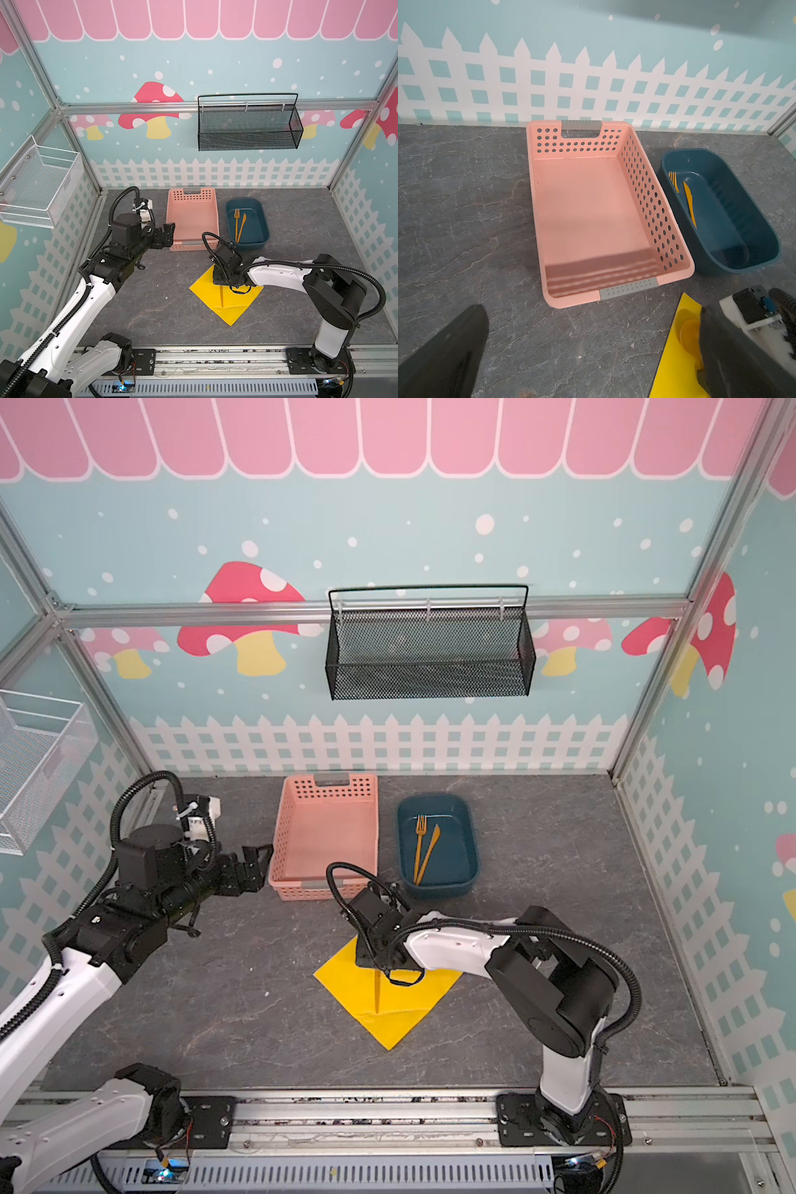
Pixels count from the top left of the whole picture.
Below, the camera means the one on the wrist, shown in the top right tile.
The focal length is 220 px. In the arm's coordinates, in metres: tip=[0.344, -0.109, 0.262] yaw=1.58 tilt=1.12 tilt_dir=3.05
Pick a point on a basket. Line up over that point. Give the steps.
Basket: pixel (592, 213)
Where the gripper would land: (550, 355)
Gap right in the picture ≈ 0.058 m
Gap up in the picture ≈ 0.206 m
Picture right, in the arm's axes = (cos(yaw), sin(yaw)) = (cos(1.58), sin(1.58)) = (-0.009, 1.000)
Picture up, in the arm's axes = (-sin(yaw), cos(yaw)) = (-1.000, -0.009)
Move = gap right · picture right + gap up · picture up = 0.058 · (-0.009, 1.000) + 0.206 · (-1.000, -0.009) = (-0.207, 0.056) m
Target = tip + move = (0.344, -0.109) + (-0.207, 0.056) = (0.137, -0.053) m
Length of the move = √((-0.207)² + 0.056²) = 0.214 m
Lined up to begin with (within 0.02 m)? 0.214 ≥ 0.02, so no
